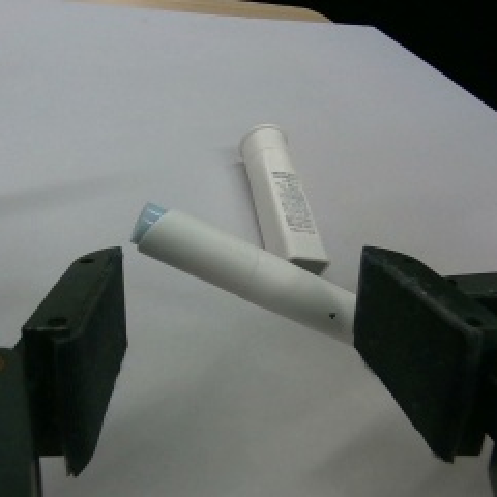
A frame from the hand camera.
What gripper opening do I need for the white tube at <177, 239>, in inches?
0.5 in
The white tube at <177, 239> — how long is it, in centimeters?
5.1 cm
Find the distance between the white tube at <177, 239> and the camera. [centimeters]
10.2 cm
